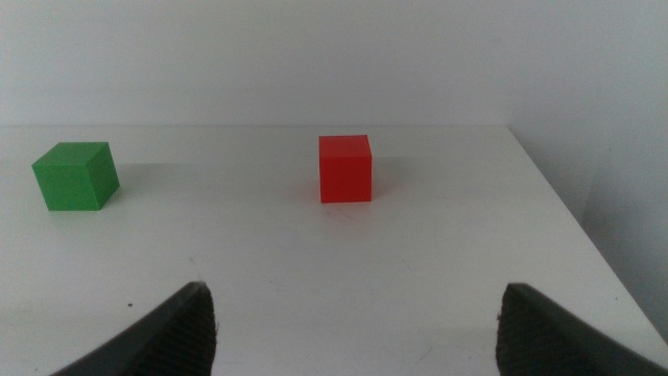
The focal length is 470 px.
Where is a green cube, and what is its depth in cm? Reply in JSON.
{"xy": [76, 174], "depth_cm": 44.2}
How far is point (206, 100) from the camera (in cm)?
64.6
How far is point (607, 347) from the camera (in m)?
0.085
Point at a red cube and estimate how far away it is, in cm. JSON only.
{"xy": [347, 166], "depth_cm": 44.3}
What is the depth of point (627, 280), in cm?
58.0
